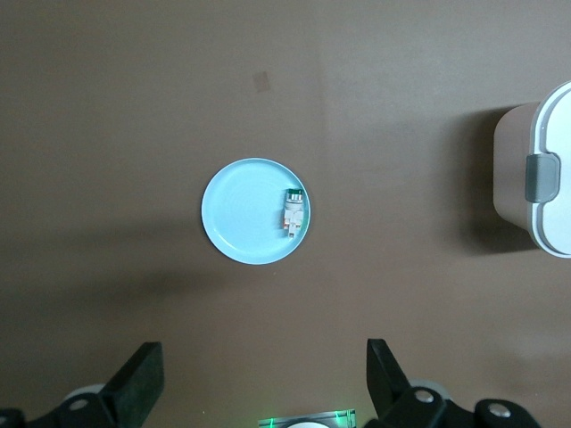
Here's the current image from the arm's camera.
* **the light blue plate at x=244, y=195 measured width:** 18.4 cm.
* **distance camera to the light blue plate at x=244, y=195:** 59.1 cm.
